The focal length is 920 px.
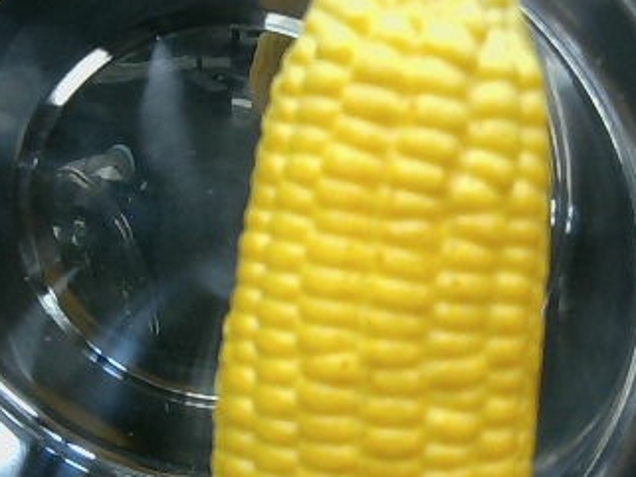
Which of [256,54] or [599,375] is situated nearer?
[599,375]

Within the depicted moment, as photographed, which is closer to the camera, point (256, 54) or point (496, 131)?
point (496, 131)

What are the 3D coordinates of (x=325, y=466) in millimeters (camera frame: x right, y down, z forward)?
(1, 30, 118)

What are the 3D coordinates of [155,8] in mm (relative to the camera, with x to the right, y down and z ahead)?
(-48, -68, 271)

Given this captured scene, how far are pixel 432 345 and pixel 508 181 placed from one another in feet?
0.07

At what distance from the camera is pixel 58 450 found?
297 mm

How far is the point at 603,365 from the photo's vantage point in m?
0.24

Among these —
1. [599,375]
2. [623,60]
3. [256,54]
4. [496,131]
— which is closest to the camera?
[496,131]

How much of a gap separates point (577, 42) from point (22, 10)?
0.508ft

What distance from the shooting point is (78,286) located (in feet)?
1.00

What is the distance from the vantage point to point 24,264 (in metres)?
0.30

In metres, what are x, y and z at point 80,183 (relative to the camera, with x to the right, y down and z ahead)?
(-0.077, -0.018, 0.293)

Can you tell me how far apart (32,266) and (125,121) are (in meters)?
0.06

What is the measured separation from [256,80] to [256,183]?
17.0 centimetres

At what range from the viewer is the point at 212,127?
290mm

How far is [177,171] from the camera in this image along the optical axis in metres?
0.29

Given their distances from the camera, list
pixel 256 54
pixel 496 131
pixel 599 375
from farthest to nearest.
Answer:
1. pixel 256 54
2. pixel 599 375
3. pixel 496 131

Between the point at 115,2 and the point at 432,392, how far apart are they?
0.19 meters

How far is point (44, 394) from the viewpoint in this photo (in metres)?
0.30

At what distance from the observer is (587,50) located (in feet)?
0.63

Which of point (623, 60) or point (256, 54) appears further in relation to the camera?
point (256, 54)

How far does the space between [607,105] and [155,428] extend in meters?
0.19

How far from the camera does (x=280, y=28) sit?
0.28 metres
